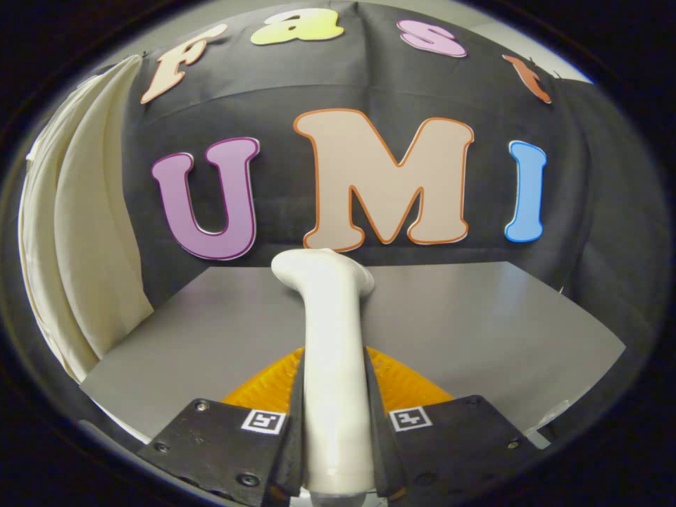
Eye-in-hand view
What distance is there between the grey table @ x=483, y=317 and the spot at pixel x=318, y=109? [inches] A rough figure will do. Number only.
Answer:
19
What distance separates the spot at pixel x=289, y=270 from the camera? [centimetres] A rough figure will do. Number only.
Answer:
22
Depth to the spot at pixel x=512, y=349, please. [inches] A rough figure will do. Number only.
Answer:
6
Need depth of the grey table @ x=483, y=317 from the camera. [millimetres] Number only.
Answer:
197
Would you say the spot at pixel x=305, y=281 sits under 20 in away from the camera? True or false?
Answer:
true
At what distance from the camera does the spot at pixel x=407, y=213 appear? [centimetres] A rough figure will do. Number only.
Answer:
45
